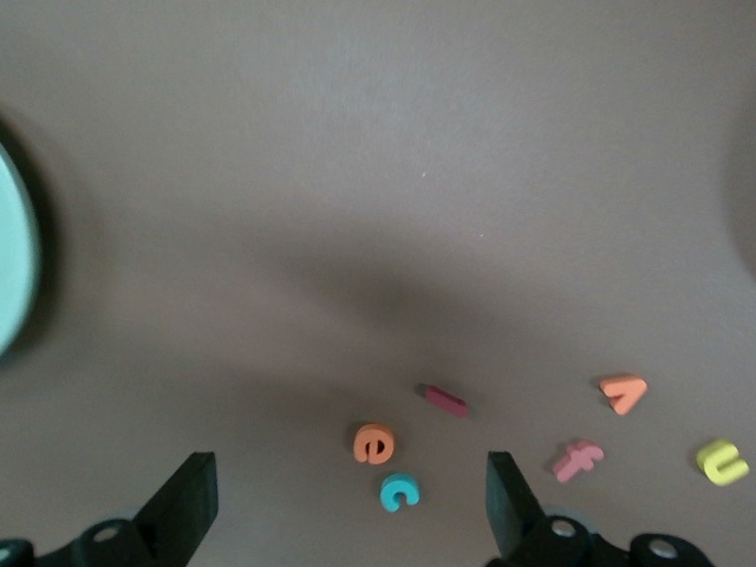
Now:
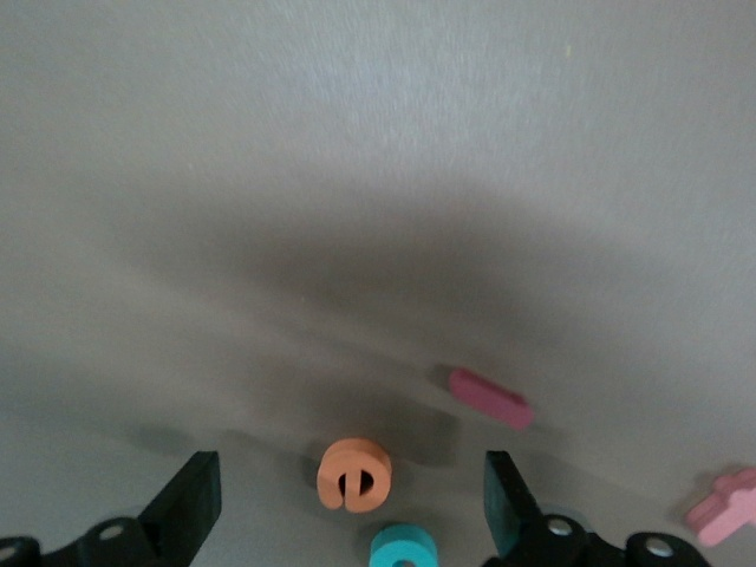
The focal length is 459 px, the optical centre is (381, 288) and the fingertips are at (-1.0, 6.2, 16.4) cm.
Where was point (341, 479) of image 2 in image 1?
[367, 445]
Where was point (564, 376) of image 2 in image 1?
[484, 391]
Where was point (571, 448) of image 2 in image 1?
[489, 431]
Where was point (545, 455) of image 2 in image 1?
[475, 434]
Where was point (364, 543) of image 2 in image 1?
[378, 483]
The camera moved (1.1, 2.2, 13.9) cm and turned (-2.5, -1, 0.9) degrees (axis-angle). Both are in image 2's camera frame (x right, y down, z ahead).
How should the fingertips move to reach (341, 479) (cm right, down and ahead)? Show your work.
In image 1: (367, 445)
Lens distortion: small
Without the rotation = (367, 445) rotated by (2.5, 1, -0.9) degrees = (377, 423)
Disparity in y = 423 − 479 = -56 px
Pixels from centre = 423 − 288 = 135 px
Depth = (focal length × move down − pixels from centre × move ahead) ÷ disparity = (459 × 2.2 − 135 × 13.9) ÷ (-56) = (1009.8 − 1876.5) ÷ (-56) = -866.7 ÷ (-56) = 15.5 cm
Right of the camera = (x − centre x) × depth ÷ focal length = (341 − 381) × 15.5 ÷ 459 = -1.4 cm
Down from the camera = (y − centre y) × depth ÷ focal length = (479 − 288) × 15.5 ÷ 459 = 6.4 cm
Offset = (right, down, depth) − fingertips = (-1.4, 6.4, 15.5) − (-1.0, 6.2, 16.4) = (-0.4, 0.2, -0.9) cm
If I closed now, would that point be between the fingertips? yes
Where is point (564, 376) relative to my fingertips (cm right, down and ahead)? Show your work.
In image 1: (484, 391)
Lens distortion: small
Without the rotation = (484, 391) rotated by (2.5, 1, -0.9) degrees = (493, 369)
Disparity in x = 493 − 564 = -71 px
Pixels from centre = 493 − 381 = 112 px
Depth = (focal length × move right − pixels from centre × move ahead) ÷ disparity = (459 × 1.1 − 112 × 13.9) ÷ (-71) = (504.9 − 1556.8) ÷ (-71) = -1051.9 ÷ (-71) = 14.8 cm
Right of the camera = (x − centre x) × depth ÷ focal length = (564 − 381) × 14.8 ÷ 459 = 5.9 cm
Down from the camera = (y − centre y) × depth ÷ focal length = (376 − 288) × 14.8 ÷ 459 = 2.8 cm
Offset = (right, down, depth) − fingertips = (5.9, 2.8, 14.8) − (-1.0, 6.2, 16.4) = (6.9, -3.4, -1.6) cm
If I closed now, would that point be between the fingertips? no
